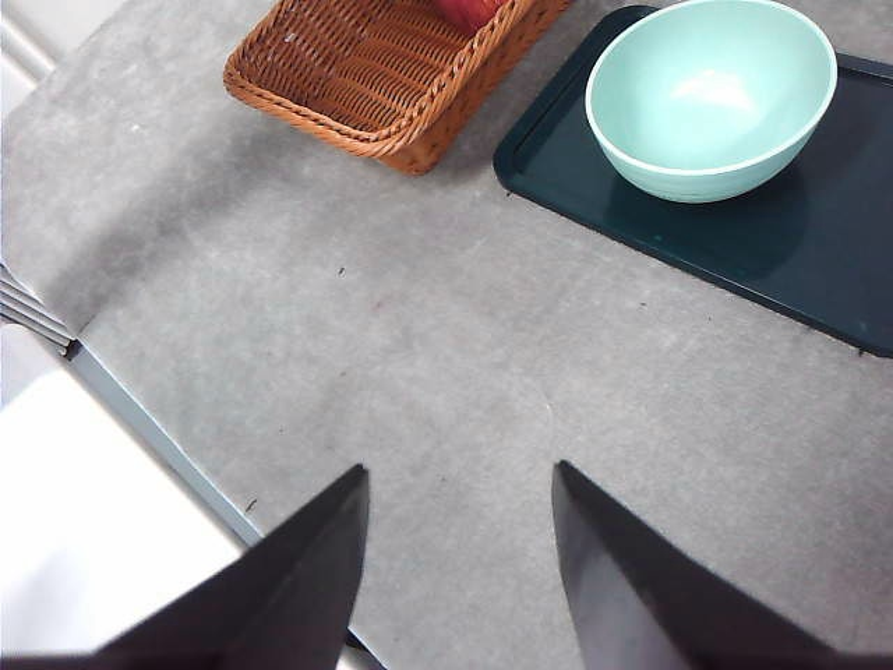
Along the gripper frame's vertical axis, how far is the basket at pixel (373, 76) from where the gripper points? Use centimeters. up by 8.1 cm
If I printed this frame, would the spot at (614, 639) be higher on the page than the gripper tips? no
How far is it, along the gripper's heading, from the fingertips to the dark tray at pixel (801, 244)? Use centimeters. 21.8 cm
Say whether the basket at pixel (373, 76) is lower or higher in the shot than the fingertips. higher
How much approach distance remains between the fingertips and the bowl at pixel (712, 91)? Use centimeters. 29.6 cm
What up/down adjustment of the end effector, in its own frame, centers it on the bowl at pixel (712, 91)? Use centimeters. up by 7.0 cm
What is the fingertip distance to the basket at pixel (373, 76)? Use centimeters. 43.4 cm
